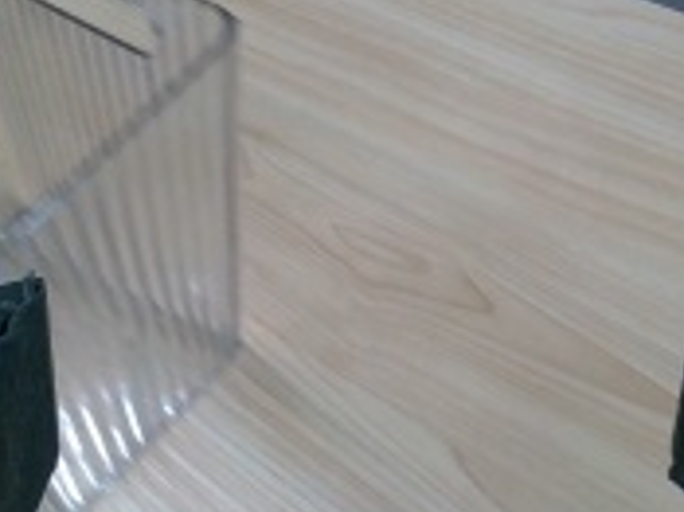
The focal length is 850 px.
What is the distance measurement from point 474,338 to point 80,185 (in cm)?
14.5

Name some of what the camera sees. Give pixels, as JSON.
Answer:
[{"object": "container", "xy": [115, 99]}]

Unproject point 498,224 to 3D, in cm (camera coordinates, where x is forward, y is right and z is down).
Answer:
(29.7, 5.4, -1.1)

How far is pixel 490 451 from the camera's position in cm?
24.2

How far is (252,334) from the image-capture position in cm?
26.6

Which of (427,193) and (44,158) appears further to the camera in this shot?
(427,193)

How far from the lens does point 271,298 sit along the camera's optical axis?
0.903ft

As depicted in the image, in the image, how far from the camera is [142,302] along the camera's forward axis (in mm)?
201

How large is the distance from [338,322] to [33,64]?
0.389 feet

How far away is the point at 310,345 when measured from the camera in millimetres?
264

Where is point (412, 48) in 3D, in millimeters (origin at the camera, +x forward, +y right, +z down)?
(358, 29, -86)

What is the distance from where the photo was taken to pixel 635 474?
23.9cm

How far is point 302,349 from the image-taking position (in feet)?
0.86

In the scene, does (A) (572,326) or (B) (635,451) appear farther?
(A) (572,326)

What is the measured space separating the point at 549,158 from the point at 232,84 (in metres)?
0.17

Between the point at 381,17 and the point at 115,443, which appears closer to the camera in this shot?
the point at 115,443

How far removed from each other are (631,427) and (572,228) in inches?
3.00

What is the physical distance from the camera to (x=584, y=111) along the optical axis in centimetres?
33.4
